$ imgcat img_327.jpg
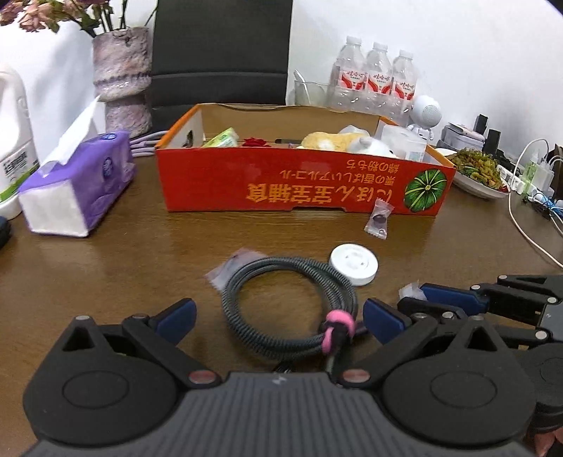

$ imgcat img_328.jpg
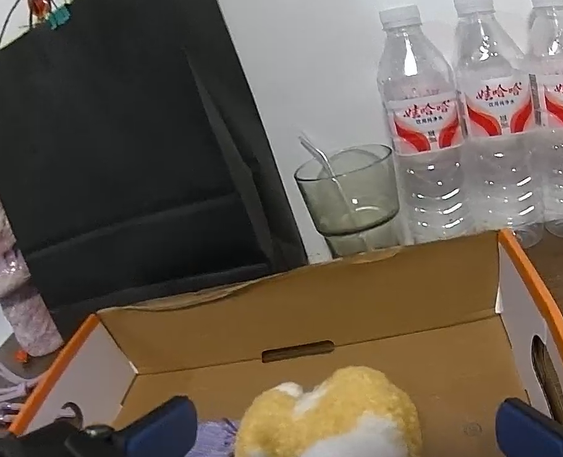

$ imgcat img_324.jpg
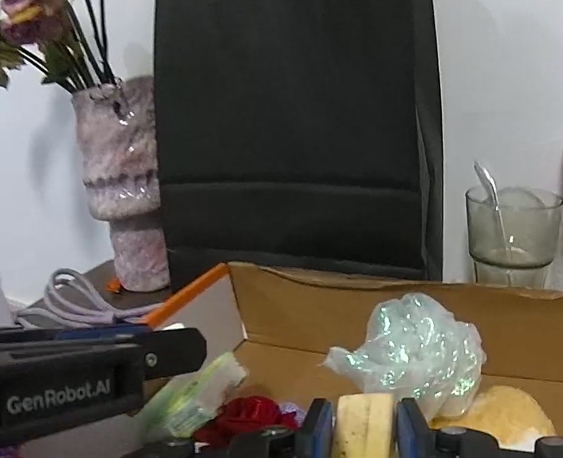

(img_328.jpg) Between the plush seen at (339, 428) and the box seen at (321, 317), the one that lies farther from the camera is the box.
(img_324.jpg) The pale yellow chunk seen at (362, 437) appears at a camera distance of 115 mm.
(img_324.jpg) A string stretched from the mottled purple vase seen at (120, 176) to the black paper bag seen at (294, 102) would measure 217 mm.
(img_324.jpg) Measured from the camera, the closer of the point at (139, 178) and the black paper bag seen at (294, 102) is the black paper bag seen at (294, 102).
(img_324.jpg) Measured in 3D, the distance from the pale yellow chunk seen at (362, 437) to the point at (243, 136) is 312 mm.
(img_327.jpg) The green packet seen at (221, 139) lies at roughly 305 mm from the camera.
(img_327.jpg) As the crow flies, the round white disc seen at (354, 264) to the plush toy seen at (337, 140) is 185 mm.
